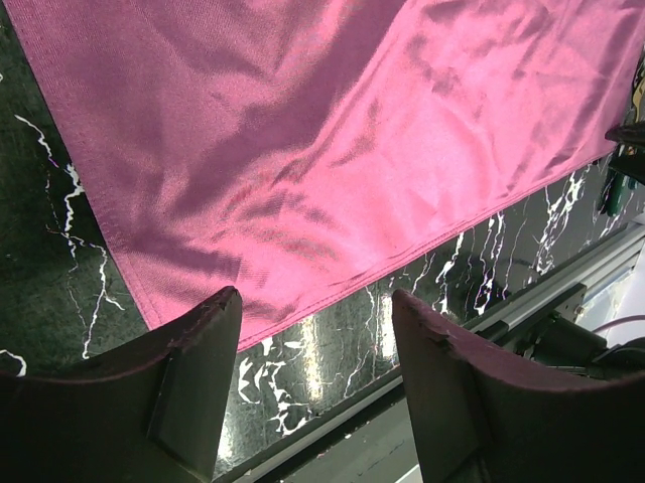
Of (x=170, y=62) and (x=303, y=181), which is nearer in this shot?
(x=170, y=62)

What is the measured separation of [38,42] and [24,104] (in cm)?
2.0

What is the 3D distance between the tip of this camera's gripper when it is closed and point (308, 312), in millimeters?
96

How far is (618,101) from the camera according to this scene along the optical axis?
383 mm

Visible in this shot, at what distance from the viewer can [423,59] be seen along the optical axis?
21.9 cm

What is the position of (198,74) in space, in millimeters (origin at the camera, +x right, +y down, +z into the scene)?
(-50, -68, 155)

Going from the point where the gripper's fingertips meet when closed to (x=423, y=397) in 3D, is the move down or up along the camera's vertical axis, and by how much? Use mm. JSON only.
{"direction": "down", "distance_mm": 23}

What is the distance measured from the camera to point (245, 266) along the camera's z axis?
20.2cm

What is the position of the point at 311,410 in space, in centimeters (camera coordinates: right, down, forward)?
(-0.9, 11.9, 28.2)

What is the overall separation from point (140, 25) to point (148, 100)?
0.025m

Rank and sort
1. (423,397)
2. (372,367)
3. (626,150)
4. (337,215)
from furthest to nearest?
1. (626,150)
2. (372,367)
3. (337,215)
4. (423,397)

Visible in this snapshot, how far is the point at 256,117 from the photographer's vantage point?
0.577 ft

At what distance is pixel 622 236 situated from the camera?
557mm

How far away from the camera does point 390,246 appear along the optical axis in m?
0.262

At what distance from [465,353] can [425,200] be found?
0.194m

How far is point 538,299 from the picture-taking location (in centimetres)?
45.8

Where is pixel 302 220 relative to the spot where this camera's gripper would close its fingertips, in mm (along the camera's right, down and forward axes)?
(-9, -32, 63)

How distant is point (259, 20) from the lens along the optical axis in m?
0.161

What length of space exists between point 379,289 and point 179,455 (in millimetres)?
203

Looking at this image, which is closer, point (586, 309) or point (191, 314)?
point (191, 314)

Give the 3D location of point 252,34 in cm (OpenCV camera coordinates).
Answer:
(-3.0, -8.7, 16.1)

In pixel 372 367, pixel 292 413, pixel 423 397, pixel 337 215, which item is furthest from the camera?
pixel 372 367

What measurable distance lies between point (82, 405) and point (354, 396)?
0.281 metres

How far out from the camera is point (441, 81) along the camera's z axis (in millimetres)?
234

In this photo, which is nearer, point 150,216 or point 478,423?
point 478,423

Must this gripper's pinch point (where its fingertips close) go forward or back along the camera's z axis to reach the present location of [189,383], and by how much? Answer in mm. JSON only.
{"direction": "back", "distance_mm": 59}

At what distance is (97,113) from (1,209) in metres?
0.047
